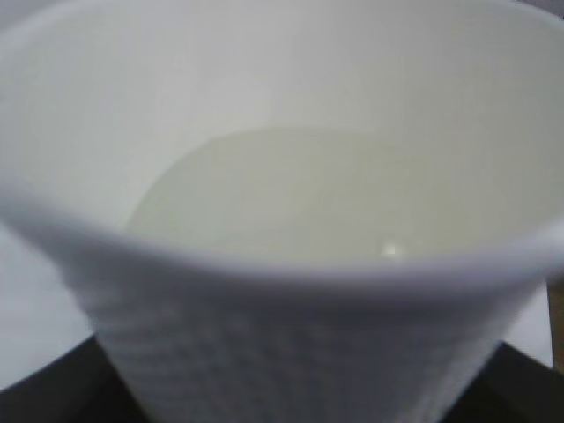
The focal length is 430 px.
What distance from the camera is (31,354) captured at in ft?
0.92

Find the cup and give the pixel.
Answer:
(291, 353)
